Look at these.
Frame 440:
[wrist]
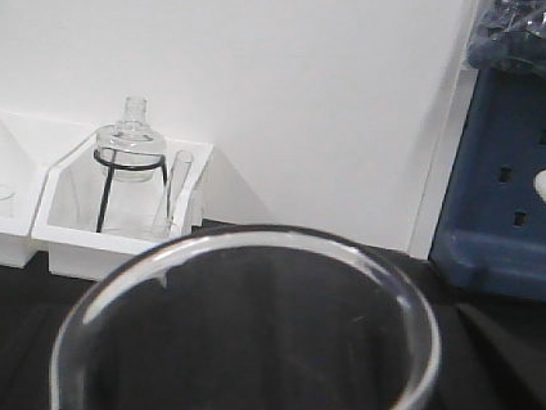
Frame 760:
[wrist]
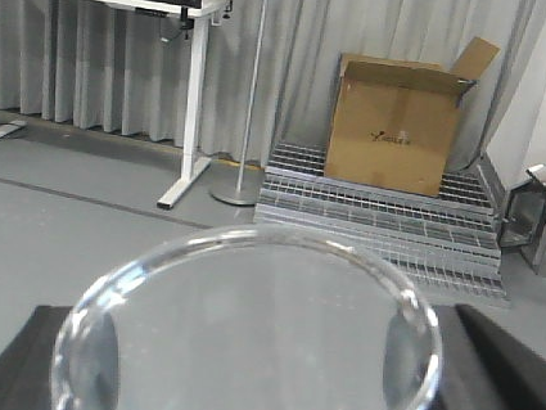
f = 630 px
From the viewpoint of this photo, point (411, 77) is 249.3 cm away.
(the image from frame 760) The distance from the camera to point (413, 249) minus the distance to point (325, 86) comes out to -72.3 cm.
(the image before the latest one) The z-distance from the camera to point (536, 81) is 76.6 cm.
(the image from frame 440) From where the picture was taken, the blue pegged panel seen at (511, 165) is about 80.8 cm away.
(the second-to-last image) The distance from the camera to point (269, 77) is 81.3 cm.
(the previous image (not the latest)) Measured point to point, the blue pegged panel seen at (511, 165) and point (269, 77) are 32.5 cm apart.
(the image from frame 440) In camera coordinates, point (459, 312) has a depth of 11.3 cm.
